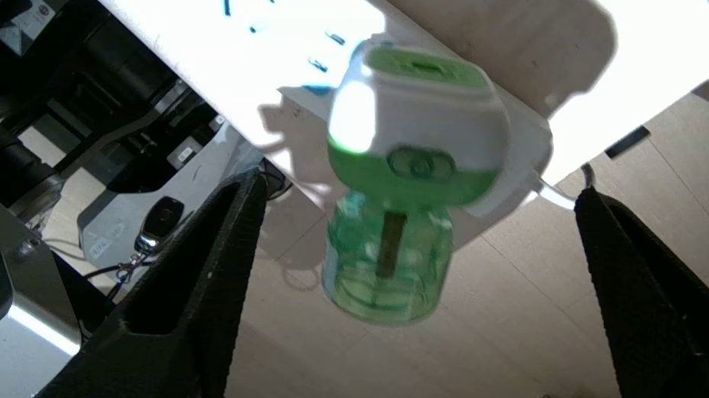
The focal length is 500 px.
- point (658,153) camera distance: 0.961 m
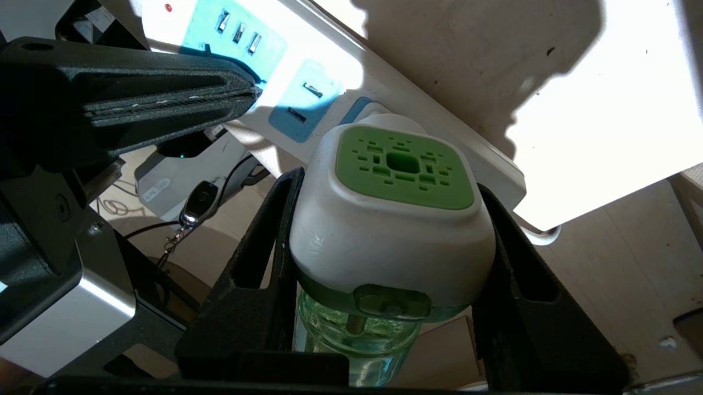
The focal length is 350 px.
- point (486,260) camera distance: 0.083 m
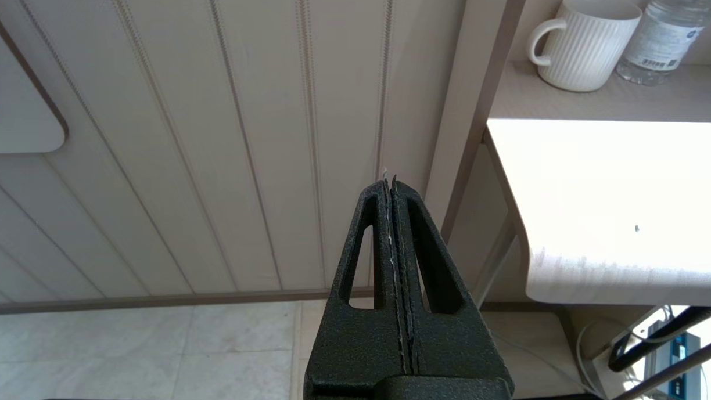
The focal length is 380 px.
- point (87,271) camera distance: 1.033 m
